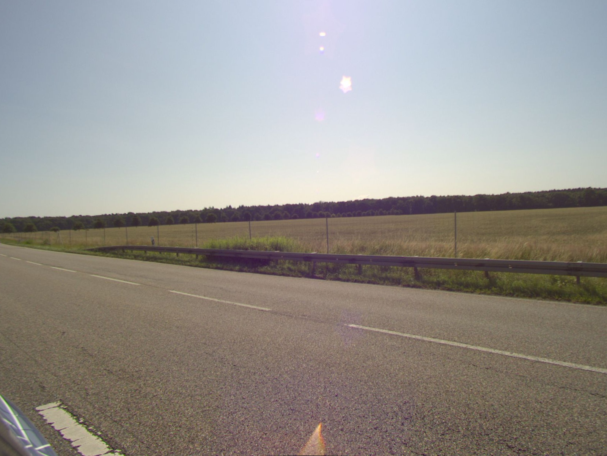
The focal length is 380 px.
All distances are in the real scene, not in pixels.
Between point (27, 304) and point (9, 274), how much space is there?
9363 millimetres

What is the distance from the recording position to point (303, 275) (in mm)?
13023

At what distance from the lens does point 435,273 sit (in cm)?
1092

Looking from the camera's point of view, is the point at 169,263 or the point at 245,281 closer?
the point at 245,281

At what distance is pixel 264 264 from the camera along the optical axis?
15753 mm

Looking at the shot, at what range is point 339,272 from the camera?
1304 cm

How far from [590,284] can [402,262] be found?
14.6 ft

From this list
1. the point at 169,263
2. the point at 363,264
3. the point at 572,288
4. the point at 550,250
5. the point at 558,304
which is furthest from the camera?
the point at 169,263

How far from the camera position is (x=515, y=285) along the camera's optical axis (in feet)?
30.0

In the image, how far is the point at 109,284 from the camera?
11863mm

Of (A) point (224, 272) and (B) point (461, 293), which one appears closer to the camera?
(B) point (461, 293)

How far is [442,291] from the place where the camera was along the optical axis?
9627mm

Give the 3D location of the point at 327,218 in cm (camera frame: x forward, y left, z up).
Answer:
(1489, -95, 35)

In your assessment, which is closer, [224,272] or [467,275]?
[467,275]

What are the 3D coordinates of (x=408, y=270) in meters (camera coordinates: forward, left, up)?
(11.26, -3.14, -1.22)

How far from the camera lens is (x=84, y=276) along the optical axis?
14.4 m

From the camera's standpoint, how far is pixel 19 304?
28.3ft

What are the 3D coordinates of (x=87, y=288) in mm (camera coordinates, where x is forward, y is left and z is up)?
(11116, 6255, -1716)

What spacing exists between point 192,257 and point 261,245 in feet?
18.4

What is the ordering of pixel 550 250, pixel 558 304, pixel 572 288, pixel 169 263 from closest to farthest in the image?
pixel 558 304 → pixel 572 288 → pixel 550 250 → pixel 169 263

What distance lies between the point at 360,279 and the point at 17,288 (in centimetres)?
1027

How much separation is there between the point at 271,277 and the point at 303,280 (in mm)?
1655

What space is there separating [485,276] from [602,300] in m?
2.70
